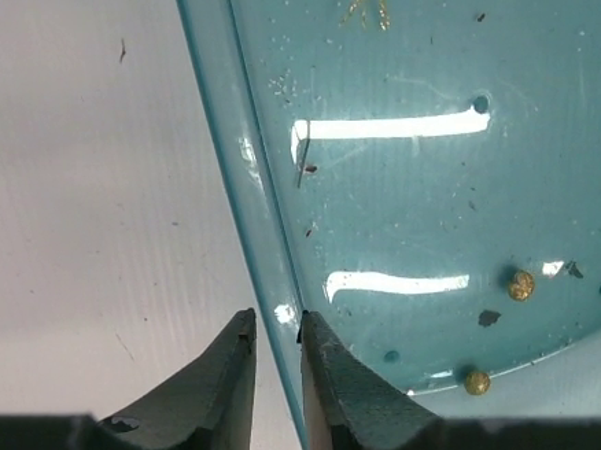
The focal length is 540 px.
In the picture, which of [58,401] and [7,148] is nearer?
[7,148]

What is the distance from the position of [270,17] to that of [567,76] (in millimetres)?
145

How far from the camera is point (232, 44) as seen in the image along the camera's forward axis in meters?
0.230

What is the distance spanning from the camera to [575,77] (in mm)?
266

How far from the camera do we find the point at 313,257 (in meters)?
0.262

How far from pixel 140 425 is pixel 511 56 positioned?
0.802 ft

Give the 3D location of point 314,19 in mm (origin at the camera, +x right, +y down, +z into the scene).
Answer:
(6, -87, 235)

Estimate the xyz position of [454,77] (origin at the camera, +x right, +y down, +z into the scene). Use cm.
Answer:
(7.1, -6.7, 25.3)

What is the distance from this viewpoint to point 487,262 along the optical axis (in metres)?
0.283

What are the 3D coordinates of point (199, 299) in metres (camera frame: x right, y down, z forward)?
(-0.049, 0.036, 0.257)

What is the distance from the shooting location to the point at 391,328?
0.282 meters

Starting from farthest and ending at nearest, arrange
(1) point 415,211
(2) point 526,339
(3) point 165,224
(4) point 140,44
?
(2) point 526,339, (1) point 415,211, (3) point 165,224, (4) point 140,44

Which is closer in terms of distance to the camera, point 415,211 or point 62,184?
point 62,184

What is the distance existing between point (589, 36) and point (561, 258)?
0.364 ft

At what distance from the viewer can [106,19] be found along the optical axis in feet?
0.718

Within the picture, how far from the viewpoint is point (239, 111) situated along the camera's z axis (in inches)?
9.35

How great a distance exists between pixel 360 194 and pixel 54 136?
0.138 metres

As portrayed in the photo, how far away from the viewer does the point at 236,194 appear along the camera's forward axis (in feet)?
0.810

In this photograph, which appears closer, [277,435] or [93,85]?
[93,85]

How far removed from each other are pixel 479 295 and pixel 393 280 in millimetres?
51

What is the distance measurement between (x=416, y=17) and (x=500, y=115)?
62 mm

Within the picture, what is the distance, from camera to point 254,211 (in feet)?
0.821

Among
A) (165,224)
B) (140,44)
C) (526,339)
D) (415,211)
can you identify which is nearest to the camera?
(140,44)
